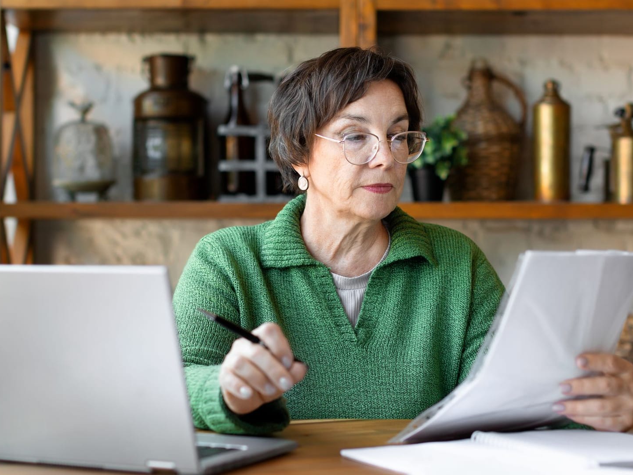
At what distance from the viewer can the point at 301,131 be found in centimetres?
156

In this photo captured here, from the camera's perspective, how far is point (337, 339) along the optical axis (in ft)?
4.77

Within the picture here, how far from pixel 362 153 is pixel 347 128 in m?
0.06

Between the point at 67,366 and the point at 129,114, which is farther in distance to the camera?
the point at 129,114

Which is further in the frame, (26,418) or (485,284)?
(485,284)

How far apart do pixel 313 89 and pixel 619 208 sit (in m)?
1.27

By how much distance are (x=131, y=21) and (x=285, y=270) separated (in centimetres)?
137

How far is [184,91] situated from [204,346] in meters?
1.39

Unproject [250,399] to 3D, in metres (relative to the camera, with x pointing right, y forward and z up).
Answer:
(-0.08, 0.99, -0.20)

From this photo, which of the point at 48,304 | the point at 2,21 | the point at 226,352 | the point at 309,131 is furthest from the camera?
the point at 2,21

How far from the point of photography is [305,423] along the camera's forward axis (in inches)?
46.2

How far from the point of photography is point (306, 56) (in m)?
2.71

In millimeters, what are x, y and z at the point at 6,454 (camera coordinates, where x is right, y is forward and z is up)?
(-344, 881, -241)

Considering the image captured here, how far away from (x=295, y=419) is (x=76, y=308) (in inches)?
25.5

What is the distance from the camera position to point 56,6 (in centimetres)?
231

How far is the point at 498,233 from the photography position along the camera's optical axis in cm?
275

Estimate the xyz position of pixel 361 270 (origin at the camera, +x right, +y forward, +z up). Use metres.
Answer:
(0.09, 1.58, -0.06)

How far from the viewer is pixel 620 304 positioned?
991 millimetres

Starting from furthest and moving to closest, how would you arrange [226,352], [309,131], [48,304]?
[309,131], [226,352], [48,304]

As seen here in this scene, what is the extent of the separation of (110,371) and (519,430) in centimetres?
56

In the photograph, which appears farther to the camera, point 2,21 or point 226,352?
point 2,21

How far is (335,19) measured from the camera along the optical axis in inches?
99.4

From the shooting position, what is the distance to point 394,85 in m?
1.57
